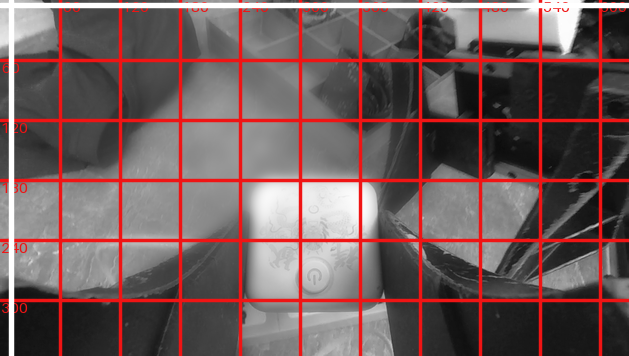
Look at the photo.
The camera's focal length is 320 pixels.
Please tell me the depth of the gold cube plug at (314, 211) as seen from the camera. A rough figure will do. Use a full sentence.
Measured from the camera, the gold cube plug at (314, 211) is 5 inches away.
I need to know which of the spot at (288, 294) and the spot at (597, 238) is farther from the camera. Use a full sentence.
For the spot at (288, 294) versus the spot at (597, 238), the deeper object is the spot at (597, 238).
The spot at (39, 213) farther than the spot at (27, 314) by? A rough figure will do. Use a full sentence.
From the viewpoint, the spot at (39, 213) is farther than the spot at (27, 314) by approximately 9 inches.
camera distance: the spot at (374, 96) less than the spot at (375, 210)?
No.
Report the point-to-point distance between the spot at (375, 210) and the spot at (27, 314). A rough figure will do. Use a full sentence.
The straight-line distance between the spot at (375, 210) and the spot at (27, 314) is 5 inches.
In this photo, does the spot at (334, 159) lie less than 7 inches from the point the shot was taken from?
No.
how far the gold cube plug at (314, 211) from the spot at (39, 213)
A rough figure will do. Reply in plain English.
Straight-line distance, the gold cube plug at (314, 211) to the spot at (39, 213): 10 inches.
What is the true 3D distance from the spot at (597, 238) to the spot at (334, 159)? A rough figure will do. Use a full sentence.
Measured in 3D, the distance from the spot at (597, 238) to the spot at (334, 159) is 9 inches.
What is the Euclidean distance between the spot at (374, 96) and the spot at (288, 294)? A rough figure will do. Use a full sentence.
The spot at (374, 96) and the spot at (288, 294) sit about 11 inches from each other.
